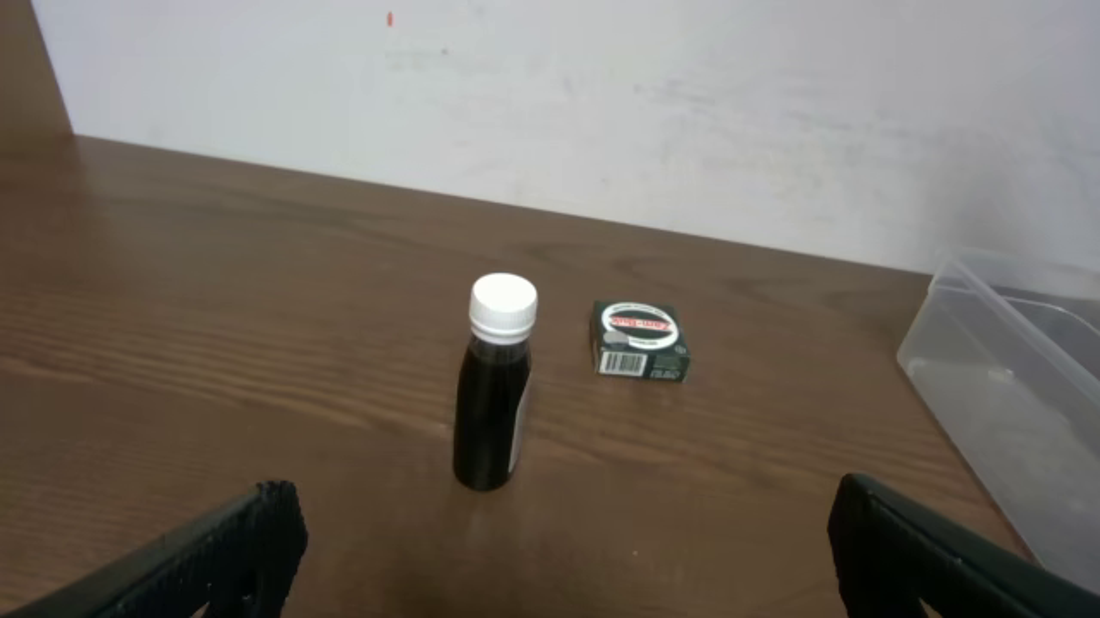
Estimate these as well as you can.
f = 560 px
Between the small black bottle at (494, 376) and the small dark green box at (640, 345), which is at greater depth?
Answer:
the small dark green box
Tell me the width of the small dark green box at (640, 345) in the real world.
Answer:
0.066 m
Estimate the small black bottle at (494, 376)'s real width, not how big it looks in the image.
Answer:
0.033 m
